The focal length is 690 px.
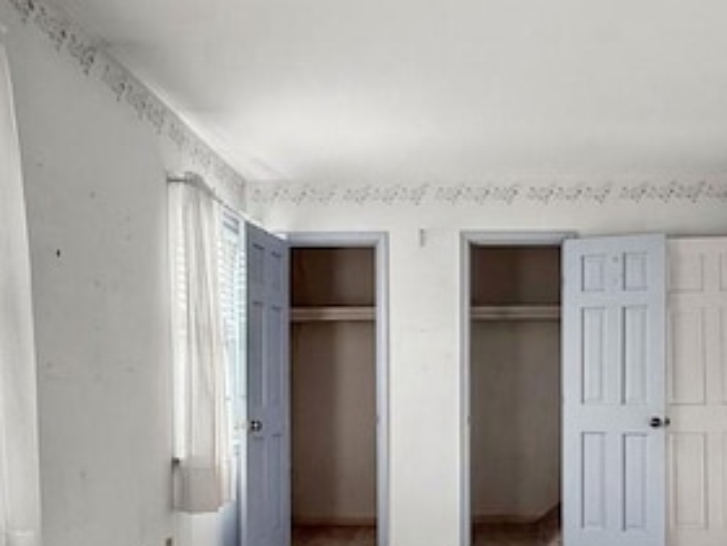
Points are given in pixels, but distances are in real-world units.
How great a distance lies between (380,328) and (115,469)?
2.16m

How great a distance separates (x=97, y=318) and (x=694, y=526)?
364cm

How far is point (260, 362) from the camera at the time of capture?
4.28 m

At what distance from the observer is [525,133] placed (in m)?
3.83

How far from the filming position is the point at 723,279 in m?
4.24

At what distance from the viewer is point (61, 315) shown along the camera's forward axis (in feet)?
8.53

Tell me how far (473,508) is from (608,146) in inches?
123

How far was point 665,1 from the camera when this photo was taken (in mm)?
2508

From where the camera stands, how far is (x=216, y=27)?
288 centimetres

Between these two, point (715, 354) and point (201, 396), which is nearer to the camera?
point (201, 396)

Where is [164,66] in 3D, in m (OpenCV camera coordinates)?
(-0.82, -0.85, 3.25)

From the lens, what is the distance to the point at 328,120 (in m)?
3.76

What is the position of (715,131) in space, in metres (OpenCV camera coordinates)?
(1.93, -0.76, 3.73)

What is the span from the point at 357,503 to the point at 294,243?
228cm

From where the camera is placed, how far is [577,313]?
14.5ft

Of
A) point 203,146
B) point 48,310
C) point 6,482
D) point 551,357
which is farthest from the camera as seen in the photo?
point 551,357

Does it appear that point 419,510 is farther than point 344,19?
Yes

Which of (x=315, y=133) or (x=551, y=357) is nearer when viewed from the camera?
(x=315, y=133)

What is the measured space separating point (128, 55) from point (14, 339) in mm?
1557

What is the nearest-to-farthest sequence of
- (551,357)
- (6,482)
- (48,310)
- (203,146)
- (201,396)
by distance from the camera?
(6,482) → (48,310) → (201,396) → (203,146) → (551,357)

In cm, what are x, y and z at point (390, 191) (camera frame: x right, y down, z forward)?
(21, -51, 476)

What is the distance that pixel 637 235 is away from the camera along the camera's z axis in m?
4.33

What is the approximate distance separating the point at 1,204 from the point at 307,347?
12.8 ft
